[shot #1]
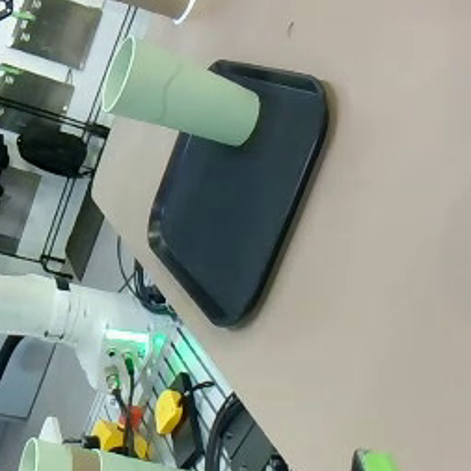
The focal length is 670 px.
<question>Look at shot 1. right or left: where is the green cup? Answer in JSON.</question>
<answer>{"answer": "left"}</answer>
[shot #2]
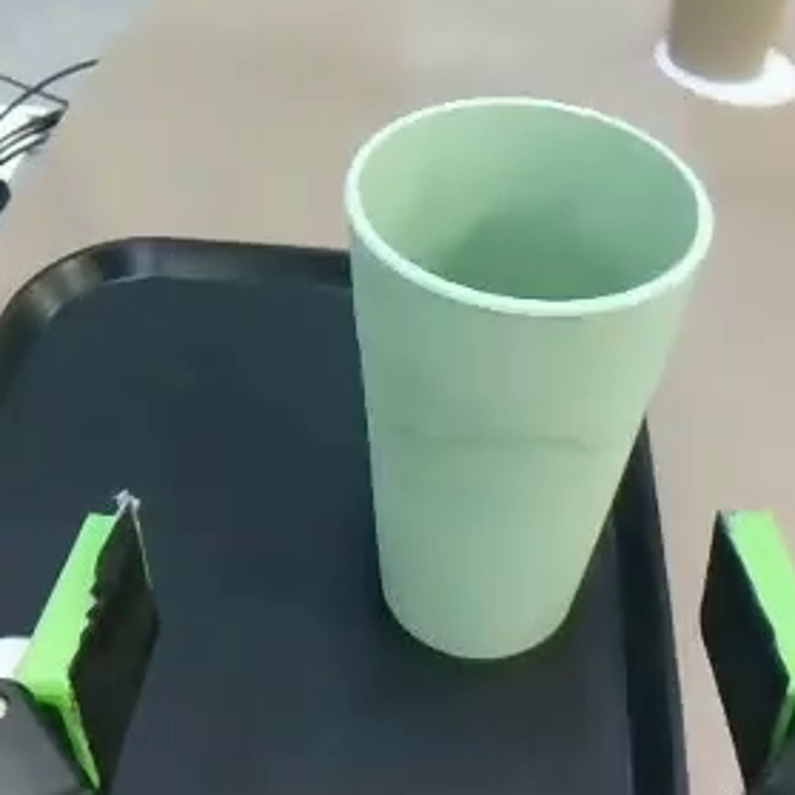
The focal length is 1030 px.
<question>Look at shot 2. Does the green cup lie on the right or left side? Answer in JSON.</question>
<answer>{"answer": "right"}</answer>
